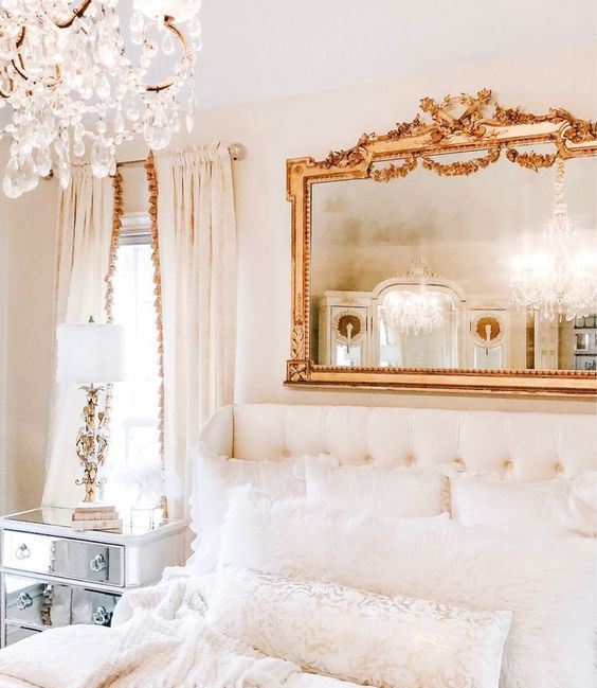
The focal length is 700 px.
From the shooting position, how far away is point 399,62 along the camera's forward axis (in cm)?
273

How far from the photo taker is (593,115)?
2486mm

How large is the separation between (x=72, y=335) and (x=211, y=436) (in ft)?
2.46

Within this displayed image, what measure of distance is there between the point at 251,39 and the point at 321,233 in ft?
2.61

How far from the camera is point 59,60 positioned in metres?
1.57

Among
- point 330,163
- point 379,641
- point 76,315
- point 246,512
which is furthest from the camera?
point 76,315

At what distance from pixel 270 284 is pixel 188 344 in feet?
1.48

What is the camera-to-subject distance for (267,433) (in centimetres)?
285

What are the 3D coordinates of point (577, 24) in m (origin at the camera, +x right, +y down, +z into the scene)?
(0.96, -1.10, 2.42)

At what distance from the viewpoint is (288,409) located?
2840 mm

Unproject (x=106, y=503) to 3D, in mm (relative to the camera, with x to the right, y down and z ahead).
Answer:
(-828, 684, 3035)

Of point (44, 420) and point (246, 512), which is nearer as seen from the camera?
point (246, 512)

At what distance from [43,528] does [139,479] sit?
1.56 feet

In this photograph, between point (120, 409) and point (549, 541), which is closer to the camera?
point (549, 541)

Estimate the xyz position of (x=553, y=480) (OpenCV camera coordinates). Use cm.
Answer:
(83, 45, 230)

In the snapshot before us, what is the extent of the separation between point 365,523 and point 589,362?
99cm

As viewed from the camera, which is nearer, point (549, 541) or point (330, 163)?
point (549, 541)

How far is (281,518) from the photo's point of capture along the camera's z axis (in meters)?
2.22

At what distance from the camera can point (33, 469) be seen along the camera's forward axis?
3.62 meters

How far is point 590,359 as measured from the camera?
2434 millimetres

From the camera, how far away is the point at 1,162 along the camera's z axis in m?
3.53

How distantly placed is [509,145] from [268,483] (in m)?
1.53

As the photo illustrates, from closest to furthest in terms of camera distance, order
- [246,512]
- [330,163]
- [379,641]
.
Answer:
[379,641] → [246,512] → [330,163]
